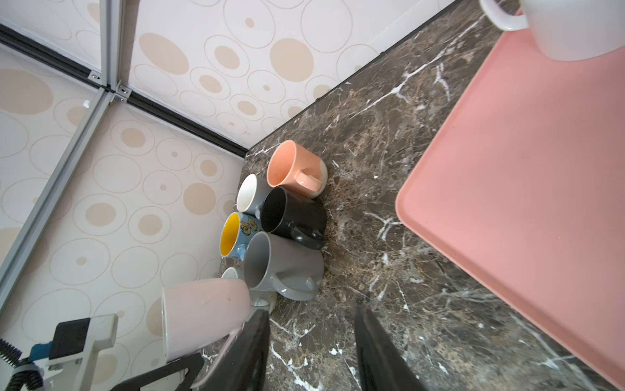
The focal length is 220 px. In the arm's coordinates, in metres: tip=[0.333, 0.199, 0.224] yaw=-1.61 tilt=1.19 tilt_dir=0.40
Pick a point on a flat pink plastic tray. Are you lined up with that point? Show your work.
Flat pink plastic tray: pixel (524, 169)
Spot straight below the gripper: (464, 323)
Error right in the picture ~ 0.095 m
Error up in the picture ~ 0.124 m
Picture right, in the arm's axes = (cos(yaw), sin(yaw)) = (cos(-1.61), sin(-1.61)) = (-0.039, -0.999)
Picture up, in the arm's axes = (-sin(yaw), cos(yaw)) = (0.999, -0.039)
Move = error right * picture right + error up * picture up = 0.095 * (-0.039, -0.999) + 0.124 * (0.999, -0.039) = (0.120, -0.100) m
Goal = tip + move = (0.333, 0.199) + (0.120, -0.100) = (0.453, 0.099) m
Length of the move = sqrt(0.120**2 + (-0.100)**2) = 0.156 m
Lined up (within 0.02 m)? 0.156 >= 0.02, so no
